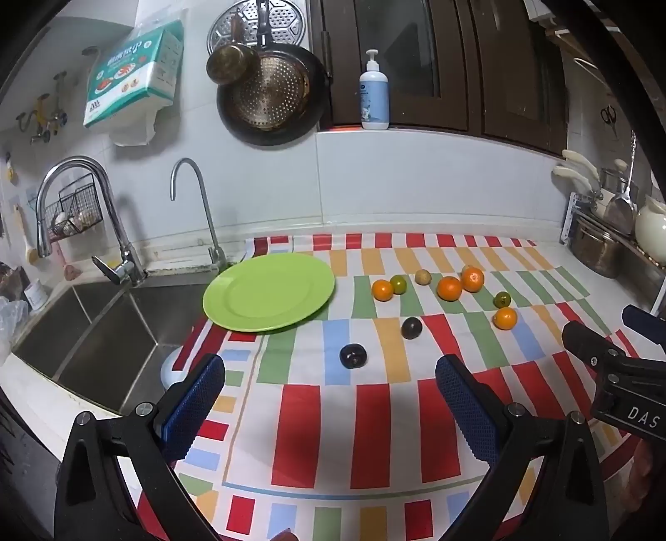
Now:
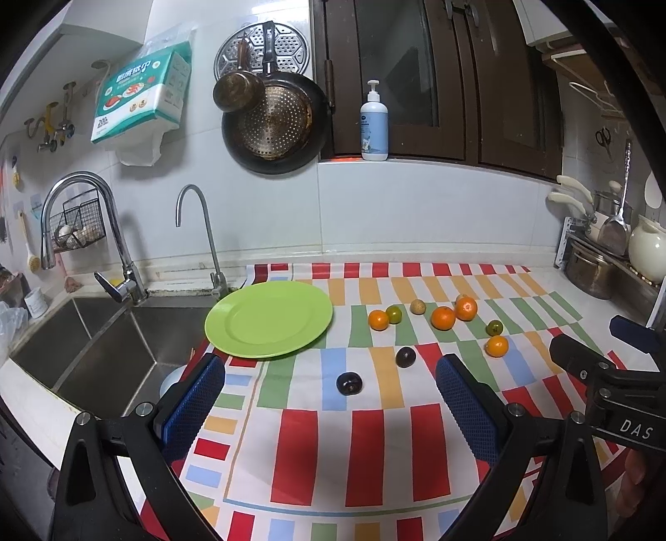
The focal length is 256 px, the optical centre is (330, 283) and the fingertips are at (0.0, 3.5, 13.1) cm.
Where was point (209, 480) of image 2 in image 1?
[207, 462]
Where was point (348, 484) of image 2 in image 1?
[352, 465]
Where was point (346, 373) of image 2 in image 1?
[350, 344]
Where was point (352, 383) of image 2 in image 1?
[356, 355]
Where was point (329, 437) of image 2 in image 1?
[332, 415]
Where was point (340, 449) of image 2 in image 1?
[344, 428]
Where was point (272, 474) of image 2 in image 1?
[273, 455]
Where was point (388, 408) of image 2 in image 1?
[394, 382]
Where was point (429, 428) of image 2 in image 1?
[438, 404]
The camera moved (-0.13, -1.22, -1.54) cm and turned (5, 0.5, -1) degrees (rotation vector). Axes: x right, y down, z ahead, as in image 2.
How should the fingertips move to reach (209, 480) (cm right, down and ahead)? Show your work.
Match in image 1: (207, 462)
Lens distortion: too large to triangulate
Depth by eye ≈ 18.0 cm
Right of the camera ≈ -12.3 cm
Down from the camera ≈ 20.0 cm
From the fingertips = (right, down, depth) - fingertips = (-12.3, 20.0, 18.0) - (0.0, 3.5, 13.1) = (-12.3, 16.5, 4.9) cm
Between the fingers? no
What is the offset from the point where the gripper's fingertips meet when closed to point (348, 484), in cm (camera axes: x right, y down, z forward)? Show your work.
Match in image 1: (352, 465)
Lens distortion: too large to triangulate
Depth by eye ≈ 18.5 cm
Right of the camera ≈ 1.7 cm
Down from the camera ≈ 18.9 cm
From the fingertips = (right, down, depth) - fingertips = (1.7, 18.9, 18.5) - (0.0, 3.5, 13.1) = (1.7, 15.4, 5.4) cm
Between the fingers? no
